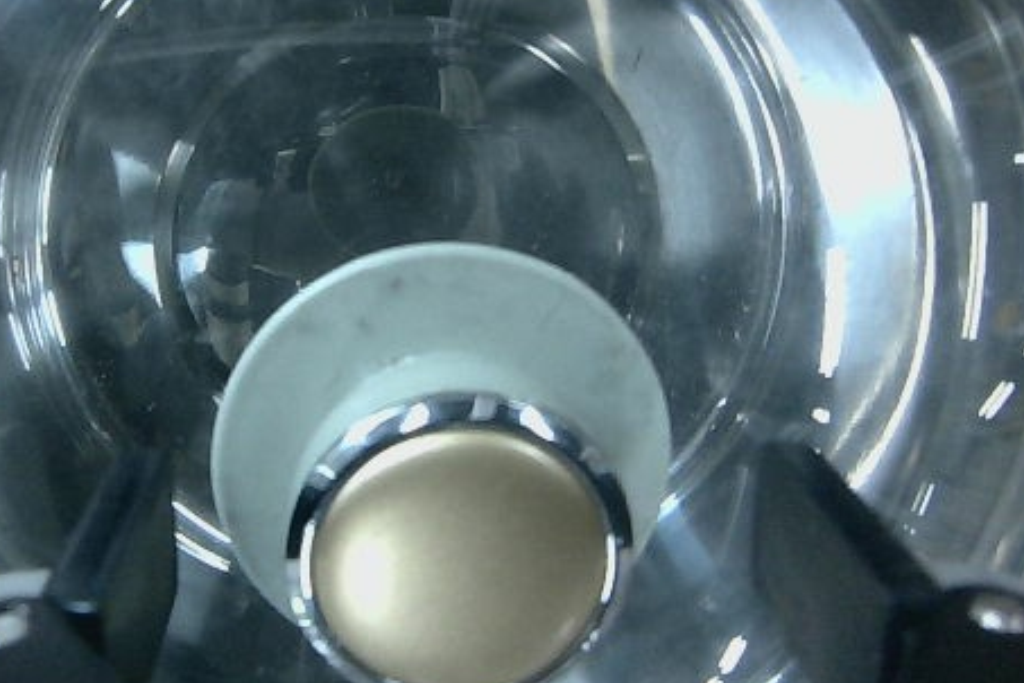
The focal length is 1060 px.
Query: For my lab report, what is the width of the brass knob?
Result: about 39 mm
